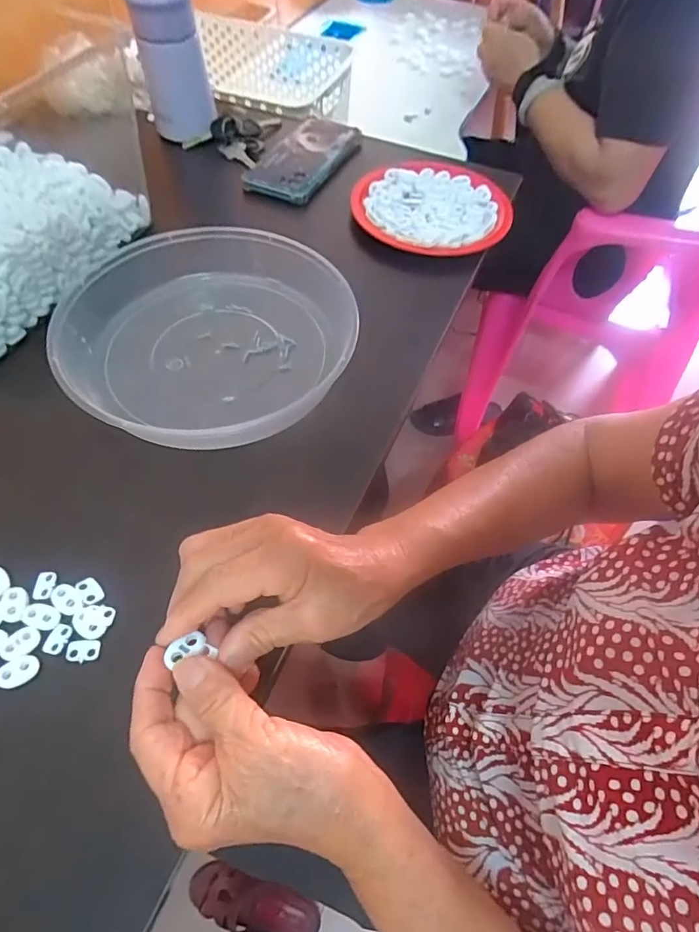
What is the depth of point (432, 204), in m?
0.52
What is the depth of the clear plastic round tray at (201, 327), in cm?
41.6
